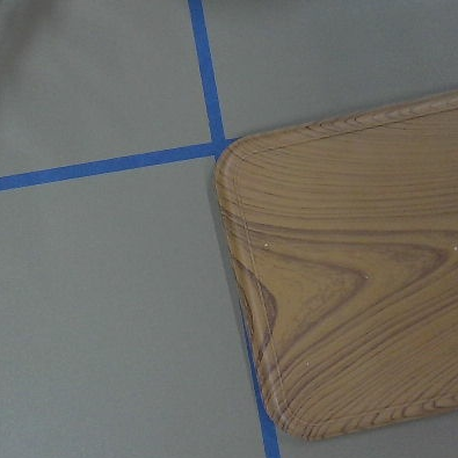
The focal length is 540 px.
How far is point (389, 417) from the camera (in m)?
0.364
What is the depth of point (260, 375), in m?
0.374
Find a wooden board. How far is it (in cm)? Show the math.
Position in the image: (379, 226)
Edges: (370, 112), (436, 412)
Size in the image = sqrt((436 - 370)^2 + (412 - 112)^2) = 307 px
Actual size ≈ 21.0 cm
Distance = focal length * actual size / size in the image = 540 * 21.0 / 307 = 36.9 cm
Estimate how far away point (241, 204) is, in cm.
37.8
